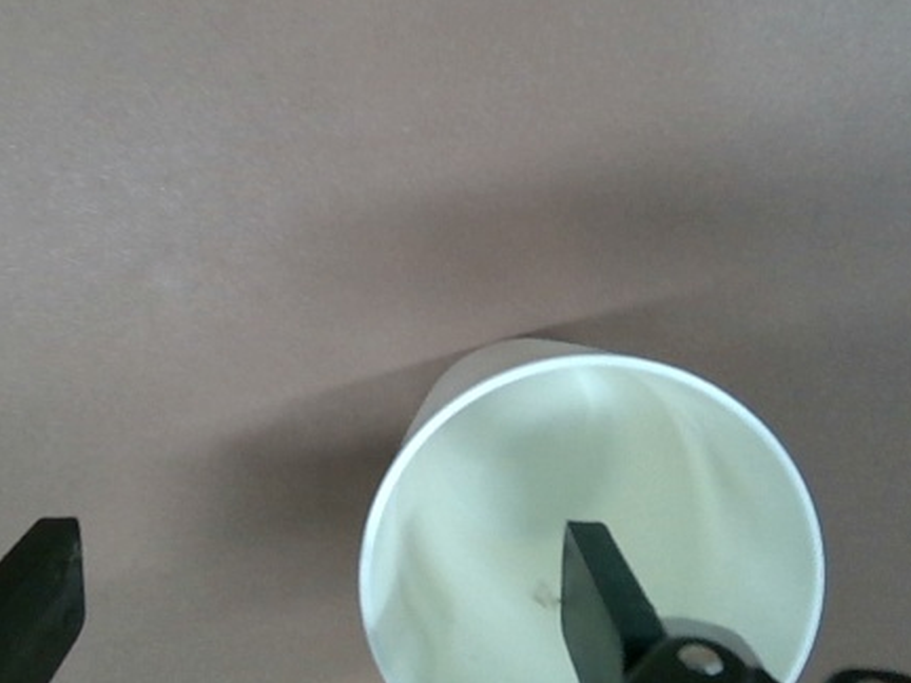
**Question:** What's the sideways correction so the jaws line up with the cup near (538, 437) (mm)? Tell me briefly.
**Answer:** 53 millimeters right, roughly.

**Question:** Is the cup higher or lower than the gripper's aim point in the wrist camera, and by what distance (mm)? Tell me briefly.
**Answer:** Nudge it 11 millimeters up.

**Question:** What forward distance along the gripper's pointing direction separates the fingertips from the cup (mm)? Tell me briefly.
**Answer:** It's 51 millimeters.

